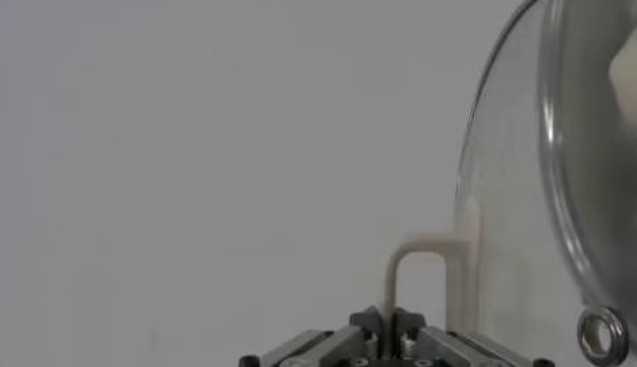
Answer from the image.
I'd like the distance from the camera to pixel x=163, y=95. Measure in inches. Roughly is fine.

23

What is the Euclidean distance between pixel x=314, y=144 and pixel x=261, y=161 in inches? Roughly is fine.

3

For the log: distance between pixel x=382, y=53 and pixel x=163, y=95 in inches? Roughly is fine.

11

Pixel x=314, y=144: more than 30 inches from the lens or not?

No.

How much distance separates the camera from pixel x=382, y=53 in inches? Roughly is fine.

22

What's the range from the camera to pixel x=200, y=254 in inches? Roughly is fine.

23

